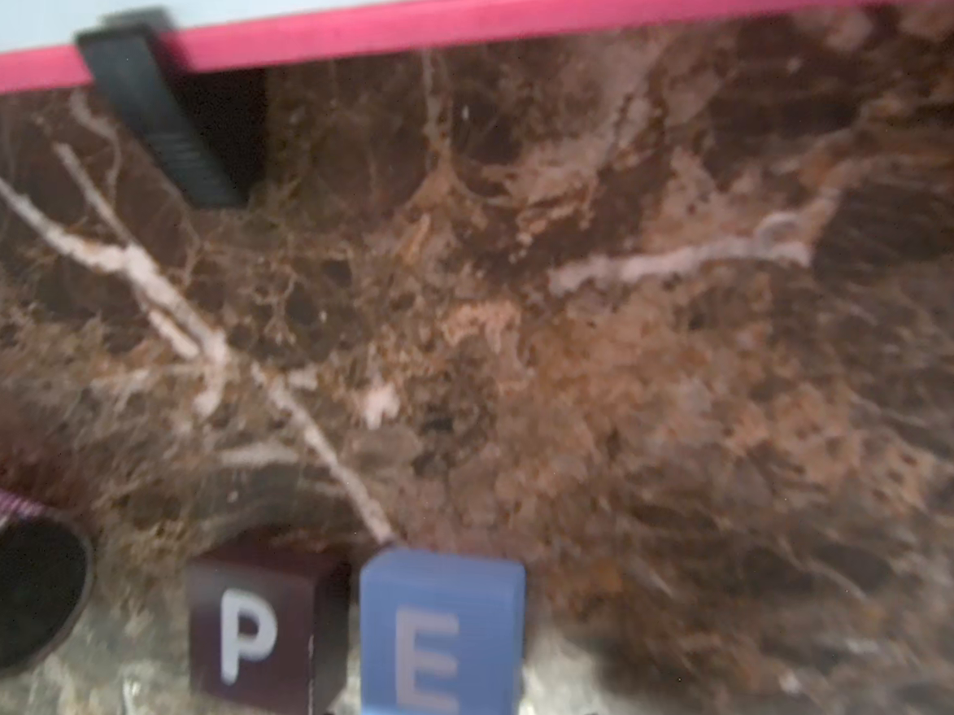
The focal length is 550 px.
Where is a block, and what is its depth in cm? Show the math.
Pixel: (441, 621)
Edge pixels: (361, 640), (522, 659)
Span in pixels = sqrt((522 - 361)^2 + (659 - 640)^2) = 162 px
Actual span: about 3.1 cm
Depth = focal length * actual span / span in pixels = 550 * 3.1 / 162 = 10.5 cm
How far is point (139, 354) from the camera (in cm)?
13.1
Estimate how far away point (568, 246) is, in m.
0.101
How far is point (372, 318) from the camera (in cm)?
11.3
